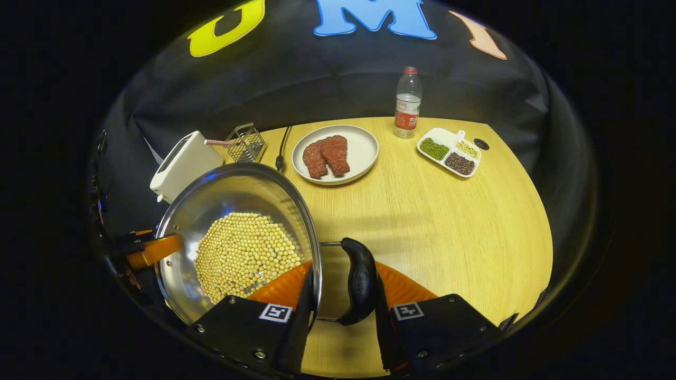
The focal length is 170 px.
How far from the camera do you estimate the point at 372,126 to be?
0.47 metres

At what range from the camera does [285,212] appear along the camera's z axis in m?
0.19

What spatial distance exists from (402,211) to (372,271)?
0.704 feet

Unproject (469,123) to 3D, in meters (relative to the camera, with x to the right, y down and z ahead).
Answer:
(0.473, -0.290, 0.422)

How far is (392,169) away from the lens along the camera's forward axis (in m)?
0.36

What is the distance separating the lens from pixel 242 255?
0.18 metres

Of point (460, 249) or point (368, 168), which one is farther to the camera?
point (368, 168)

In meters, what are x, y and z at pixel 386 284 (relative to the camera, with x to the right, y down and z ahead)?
(0.032, 0.068, 0.095)

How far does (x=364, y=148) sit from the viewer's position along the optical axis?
15.79 inches

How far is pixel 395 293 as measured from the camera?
0.08 m

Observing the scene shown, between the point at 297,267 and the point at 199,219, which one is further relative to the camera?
the point at 199,219

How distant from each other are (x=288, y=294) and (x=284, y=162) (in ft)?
1.29

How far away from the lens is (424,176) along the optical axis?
1.099ft

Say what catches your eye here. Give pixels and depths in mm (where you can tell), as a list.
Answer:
- pot (233, 192): 205 mm
- wooden table (448, 220): 267 mm
- water bottle (407, 103)

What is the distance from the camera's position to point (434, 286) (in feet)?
0.67

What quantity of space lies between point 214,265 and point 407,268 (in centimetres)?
29.9

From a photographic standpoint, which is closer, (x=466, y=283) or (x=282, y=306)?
(x=282, y=306)

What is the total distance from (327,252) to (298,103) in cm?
48.2
